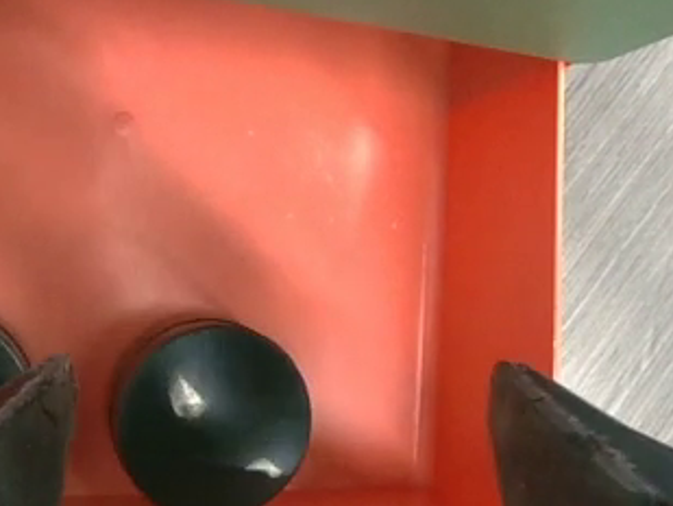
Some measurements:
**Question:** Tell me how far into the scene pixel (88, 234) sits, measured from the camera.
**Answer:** 21 cm.

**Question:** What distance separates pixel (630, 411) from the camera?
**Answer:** 35 cm.

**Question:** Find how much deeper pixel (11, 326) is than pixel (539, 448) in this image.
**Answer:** 8 cm.

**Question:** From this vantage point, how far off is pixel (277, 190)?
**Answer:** 23 cm.

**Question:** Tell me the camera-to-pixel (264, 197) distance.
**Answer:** 23 cm.

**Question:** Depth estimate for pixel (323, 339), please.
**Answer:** 23 cm.

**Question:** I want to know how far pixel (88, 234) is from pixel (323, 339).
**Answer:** 7 cm.

